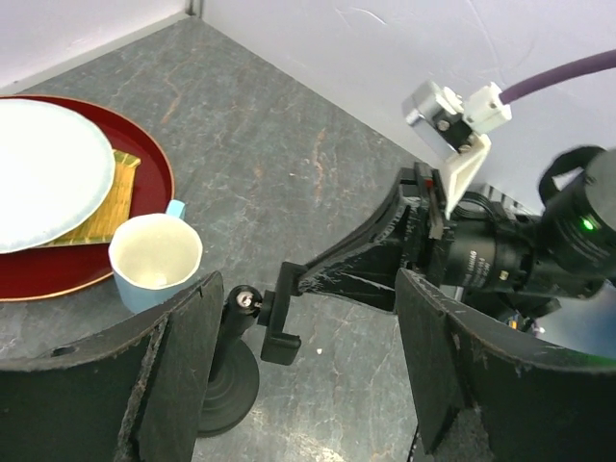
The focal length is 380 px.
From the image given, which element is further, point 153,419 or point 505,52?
point 505,52

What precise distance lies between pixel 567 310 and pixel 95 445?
77.6 cm

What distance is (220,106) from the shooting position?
65.3 centimetres

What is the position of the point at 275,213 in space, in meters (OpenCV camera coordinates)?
(-0.057, -0.029, 0.567)

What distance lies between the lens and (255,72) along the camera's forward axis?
2.419 feet

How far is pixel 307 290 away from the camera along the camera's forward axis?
0.30 meters

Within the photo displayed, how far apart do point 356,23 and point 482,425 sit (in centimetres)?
74.5

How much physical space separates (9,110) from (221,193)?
0.869 feet

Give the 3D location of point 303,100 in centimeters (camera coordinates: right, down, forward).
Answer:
(-1.9, -25.9, 74.0)

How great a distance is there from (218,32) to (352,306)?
624 millimetres

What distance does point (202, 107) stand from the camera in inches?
25.07

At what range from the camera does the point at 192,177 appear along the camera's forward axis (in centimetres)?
55.2

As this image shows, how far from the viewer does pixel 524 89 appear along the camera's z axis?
0.18 metres

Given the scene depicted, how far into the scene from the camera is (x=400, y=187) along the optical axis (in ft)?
0.81

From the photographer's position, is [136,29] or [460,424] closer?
[460,424]

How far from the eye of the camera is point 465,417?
3.18 inches

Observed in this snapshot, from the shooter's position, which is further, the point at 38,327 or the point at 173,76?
the point at 173,76
